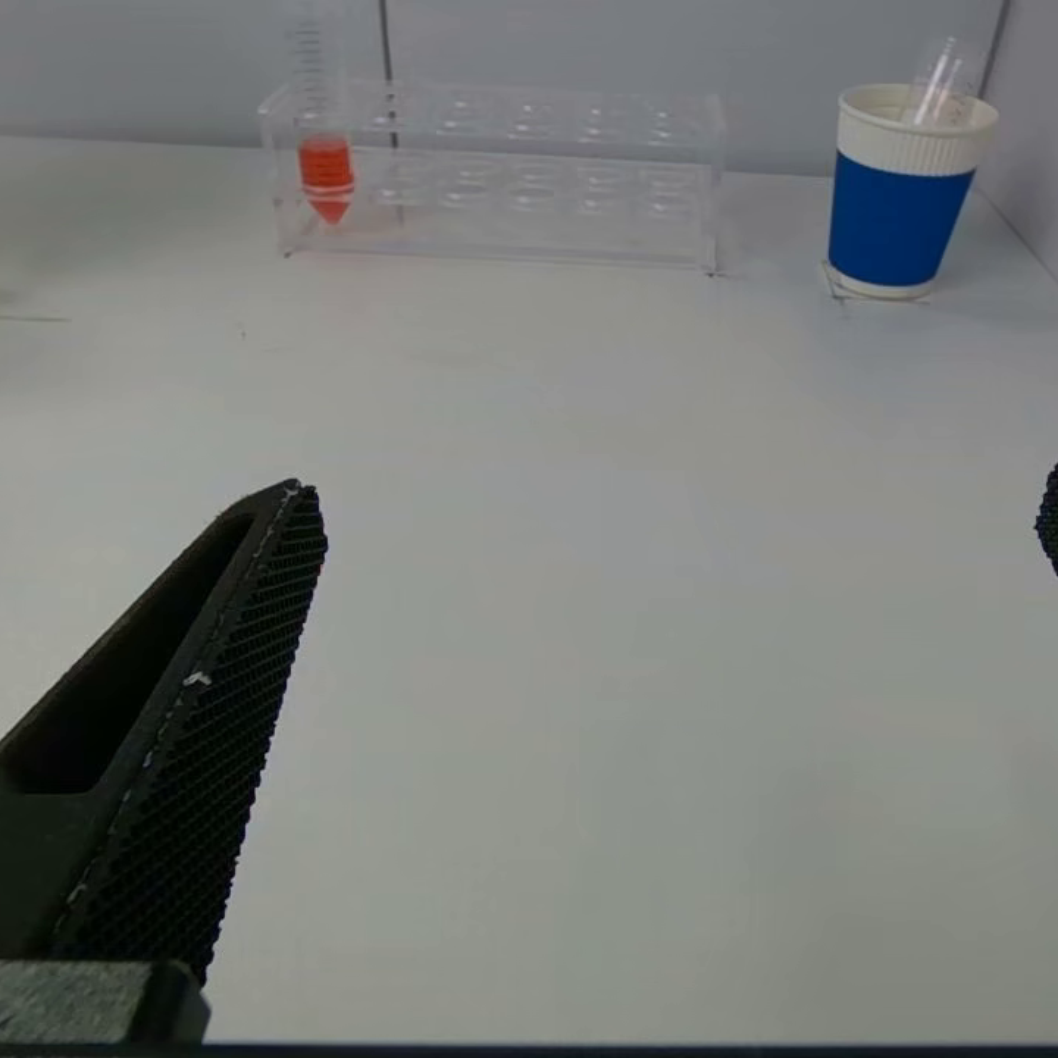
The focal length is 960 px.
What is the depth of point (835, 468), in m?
0.379
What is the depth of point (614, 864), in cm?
23.8
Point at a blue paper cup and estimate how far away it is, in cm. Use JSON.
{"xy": [904, 166], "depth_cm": 45.4}
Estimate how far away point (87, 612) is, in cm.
29.8
